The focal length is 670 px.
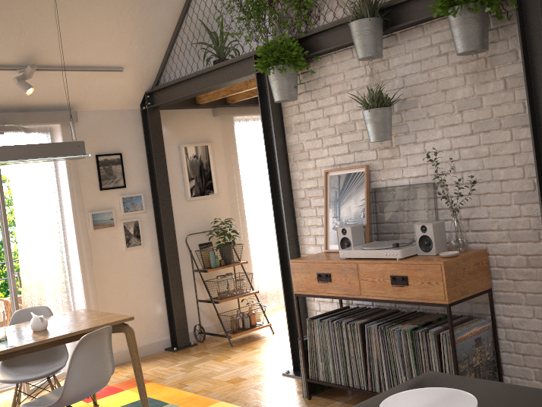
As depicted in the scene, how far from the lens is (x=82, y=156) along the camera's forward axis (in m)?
4.50

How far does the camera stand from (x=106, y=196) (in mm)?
6363

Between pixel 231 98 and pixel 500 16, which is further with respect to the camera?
pixel 231 98

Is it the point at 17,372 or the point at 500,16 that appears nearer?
the point at 500,16

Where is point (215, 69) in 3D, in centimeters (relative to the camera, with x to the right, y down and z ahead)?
(-46, -112, 560)

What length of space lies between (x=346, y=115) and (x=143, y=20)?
223cm

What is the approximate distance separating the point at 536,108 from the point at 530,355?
4.57 ft

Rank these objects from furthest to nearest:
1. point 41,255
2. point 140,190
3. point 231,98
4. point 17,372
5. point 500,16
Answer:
point 231,98 > point 140,190 > point 41,255 > point 17,372 > point 500,16

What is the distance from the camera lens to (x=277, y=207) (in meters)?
5.25

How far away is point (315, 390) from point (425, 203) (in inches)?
60.5

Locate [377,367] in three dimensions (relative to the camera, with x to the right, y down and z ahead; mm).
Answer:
(649, 998, 4092)

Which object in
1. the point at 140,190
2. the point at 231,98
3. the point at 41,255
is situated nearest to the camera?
the point at 41,255

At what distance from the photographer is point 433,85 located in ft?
13.3

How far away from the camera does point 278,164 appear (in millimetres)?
5112

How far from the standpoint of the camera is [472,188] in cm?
393

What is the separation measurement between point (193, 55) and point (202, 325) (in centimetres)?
272

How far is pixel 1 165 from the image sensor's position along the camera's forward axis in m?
4.29

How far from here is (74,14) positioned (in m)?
5.41

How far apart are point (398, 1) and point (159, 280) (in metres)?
3.78

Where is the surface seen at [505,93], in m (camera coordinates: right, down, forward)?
(1.31, -0.61, 3.69)

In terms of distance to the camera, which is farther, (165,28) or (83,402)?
(165,28)

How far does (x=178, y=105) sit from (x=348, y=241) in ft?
9.93

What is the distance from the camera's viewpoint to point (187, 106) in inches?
267
